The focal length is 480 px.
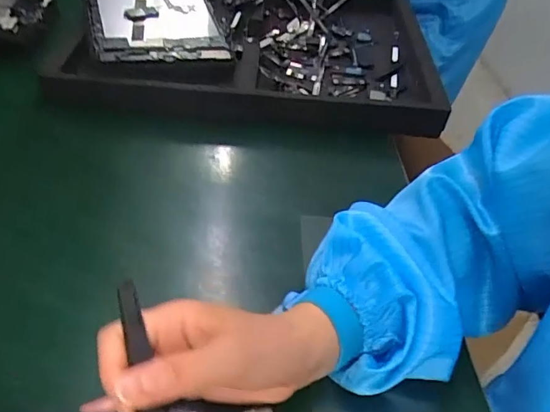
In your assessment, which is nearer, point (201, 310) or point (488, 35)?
point (201, 310)

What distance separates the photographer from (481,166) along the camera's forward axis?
339 millimetres

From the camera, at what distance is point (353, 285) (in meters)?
0.304

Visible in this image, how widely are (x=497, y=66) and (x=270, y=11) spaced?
0.559 metres

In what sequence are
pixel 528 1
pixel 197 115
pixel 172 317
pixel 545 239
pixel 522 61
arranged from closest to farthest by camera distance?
pixel 172 317
pixel 545 239
pixel 197 115
pixel 528 1
pixel 522 61

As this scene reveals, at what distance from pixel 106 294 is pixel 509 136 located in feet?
1.019

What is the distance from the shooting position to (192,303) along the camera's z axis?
0.882ft

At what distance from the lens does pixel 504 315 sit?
35.6 cm

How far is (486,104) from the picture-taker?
3.539ft

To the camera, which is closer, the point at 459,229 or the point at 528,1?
the point at 459,229

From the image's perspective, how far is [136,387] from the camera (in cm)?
21.8

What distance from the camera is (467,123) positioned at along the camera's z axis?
3.576ft

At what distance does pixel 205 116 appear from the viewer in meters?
0.527

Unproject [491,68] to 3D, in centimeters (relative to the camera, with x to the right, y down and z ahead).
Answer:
(43.5, -27.8, 100.0)

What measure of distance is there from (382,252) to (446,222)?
2.49 inches

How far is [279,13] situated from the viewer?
0.700 m

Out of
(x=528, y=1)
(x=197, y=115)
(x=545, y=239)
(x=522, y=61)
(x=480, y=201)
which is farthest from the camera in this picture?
(x=522, y=61)

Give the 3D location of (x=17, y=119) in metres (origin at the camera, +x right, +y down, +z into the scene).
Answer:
(-0.250, -0.084, 0.465)

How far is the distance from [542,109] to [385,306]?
0.166 metres

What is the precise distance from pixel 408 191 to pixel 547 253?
0.102 m

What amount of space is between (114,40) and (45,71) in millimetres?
82

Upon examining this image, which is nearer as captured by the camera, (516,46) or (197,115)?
(197,115)

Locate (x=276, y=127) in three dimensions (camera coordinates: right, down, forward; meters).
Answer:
(0.002, -0.085, 0.527)
